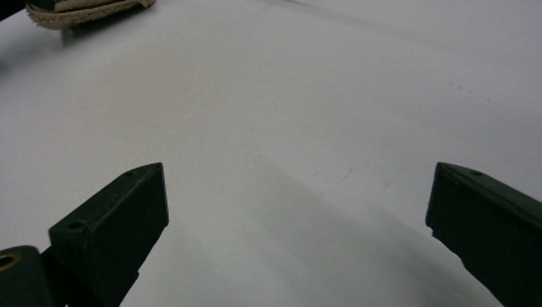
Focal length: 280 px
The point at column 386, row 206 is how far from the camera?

13 centimeters

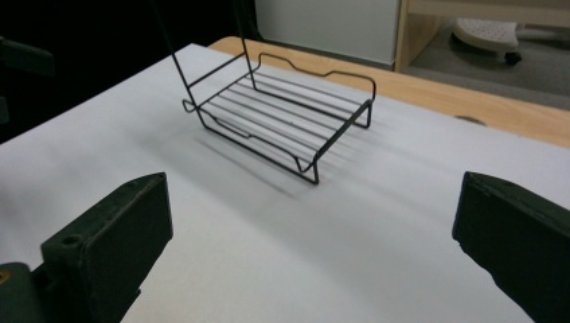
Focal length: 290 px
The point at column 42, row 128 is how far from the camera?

48 centimeters

